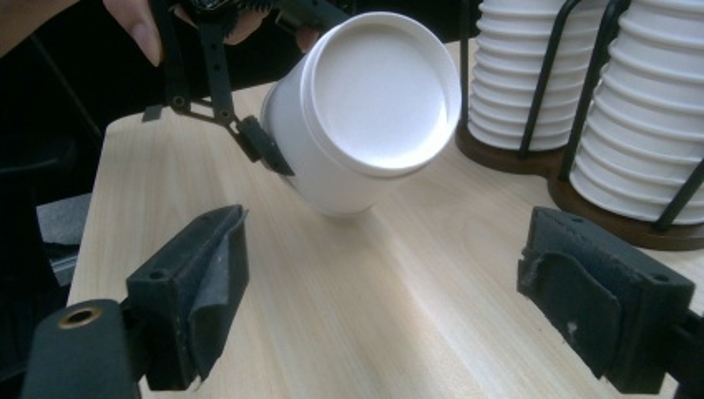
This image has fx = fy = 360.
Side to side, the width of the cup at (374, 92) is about 5.6 cm.
